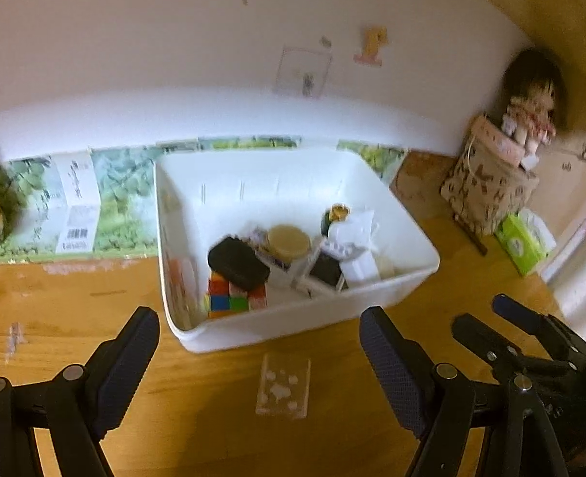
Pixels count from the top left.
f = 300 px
What's nearer the camera in this picture, the point at (239, 263) or the point at (463, 35)?
Answer:
Between the point at (239, 263) and the point at (463, 35), the lens is nearest to the point at (239, 263).
quick q: the point at (60, 310) under 200mm from the cam? Write 1 for yes and 0 for no.
Answer:
0
Depth estimate for the white bin at (411, 280), please.
Answer:
The camera is separated from the white bin at (411, 280) by 326mm.
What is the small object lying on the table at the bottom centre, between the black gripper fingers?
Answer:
A clear, rectangular plastic-looking item.
Q: distance between the point at (239, 263) and the point at (178, 226)?
Answer:
The real-world distance between the point at (239, 263) and the point at (178, 226) is approximately 161mm.
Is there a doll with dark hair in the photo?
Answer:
Yes, there is.
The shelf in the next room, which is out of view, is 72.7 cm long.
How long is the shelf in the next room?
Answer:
72.7 cm
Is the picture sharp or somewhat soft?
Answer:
Somewhat soft and grainy.
